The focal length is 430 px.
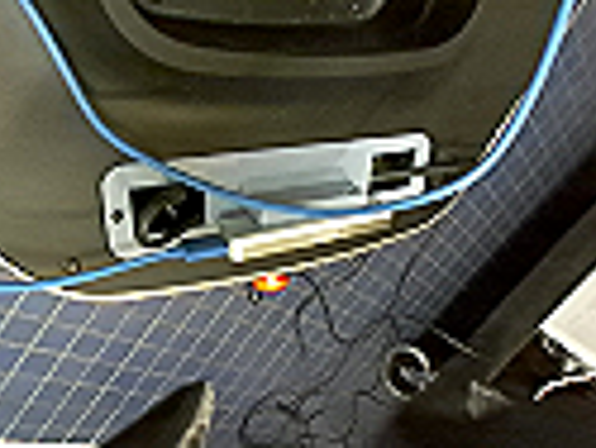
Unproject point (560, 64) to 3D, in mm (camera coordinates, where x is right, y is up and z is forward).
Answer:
(521, 319, 899)

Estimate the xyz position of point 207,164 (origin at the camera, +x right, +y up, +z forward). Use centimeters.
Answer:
(-4.9, 3.2, 22.9)

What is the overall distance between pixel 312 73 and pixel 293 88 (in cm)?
2.3

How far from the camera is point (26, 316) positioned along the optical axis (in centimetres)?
55.6

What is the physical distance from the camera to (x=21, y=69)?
0.168 metres

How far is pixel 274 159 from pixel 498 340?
0.835 metres

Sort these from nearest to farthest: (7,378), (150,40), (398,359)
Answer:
(150,40)
(7,378)
(398,359)

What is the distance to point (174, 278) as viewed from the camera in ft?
0.787

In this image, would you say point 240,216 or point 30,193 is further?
point 240,216

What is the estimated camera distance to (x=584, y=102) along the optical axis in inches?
39.27

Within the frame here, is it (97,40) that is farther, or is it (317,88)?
(317,88)

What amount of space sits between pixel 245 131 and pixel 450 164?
15.7 centimetres

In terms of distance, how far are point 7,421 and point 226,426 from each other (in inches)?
16.70

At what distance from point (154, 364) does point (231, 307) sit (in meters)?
0.162

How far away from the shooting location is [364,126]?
0.273 m

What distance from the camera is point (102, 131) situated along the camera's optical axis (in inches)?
7.15

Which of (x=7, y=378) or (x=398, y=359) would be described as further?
(x=398, y=359)

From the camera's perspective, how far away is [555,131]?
0.992m

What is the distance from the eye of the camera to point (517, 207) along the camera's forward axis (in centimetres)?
105.8

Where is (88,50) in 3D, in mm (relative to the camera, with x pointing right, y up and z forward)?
(-89, 74, 177)

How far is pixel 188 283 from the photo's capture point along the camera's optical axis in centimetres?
24.8

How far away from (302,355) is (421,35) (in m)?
0.757

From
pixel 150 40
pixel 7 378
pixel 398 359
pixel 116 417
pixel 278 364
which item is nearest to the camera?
pixel 150 40
